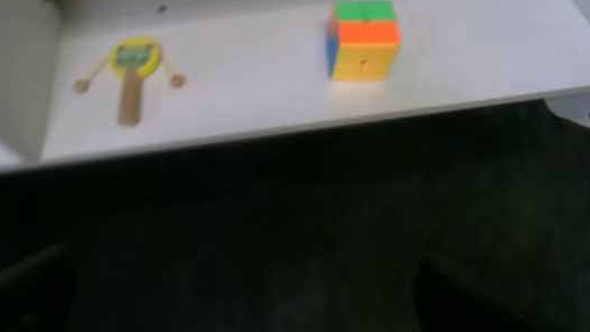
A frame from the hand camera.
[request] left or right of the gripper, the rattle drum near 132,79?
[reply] Going by the photo, left.
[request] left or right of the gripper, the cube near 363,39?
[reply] Going by the photo, right.
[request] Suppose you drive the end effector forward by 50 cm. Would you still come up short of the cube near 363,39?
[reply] No.
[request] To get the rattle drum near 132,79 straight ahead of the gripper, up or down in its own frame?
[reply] The gripper should go down.
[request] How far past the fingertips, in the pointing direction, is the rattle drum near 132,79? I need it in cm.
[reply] It's 25.8 cm.
